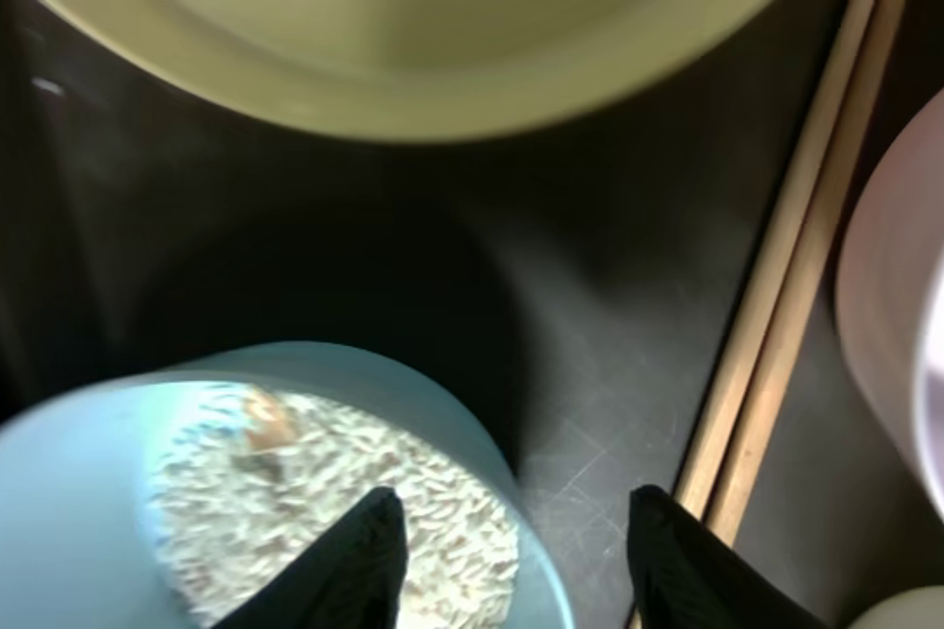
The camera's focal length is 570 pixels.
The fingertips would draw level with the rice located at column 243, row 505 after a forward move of 3.3 centimeters.
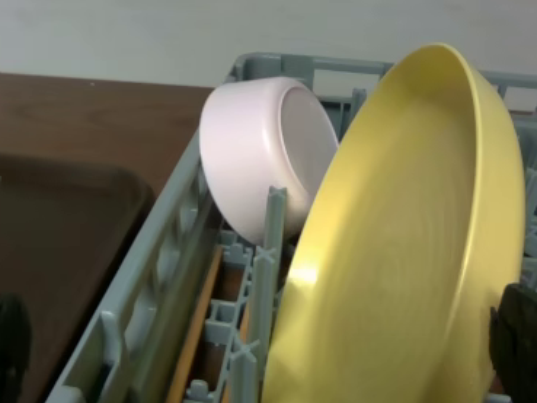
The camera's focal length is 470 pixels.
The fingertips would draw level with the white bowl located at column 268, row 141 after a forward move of 18.6 centimeters.
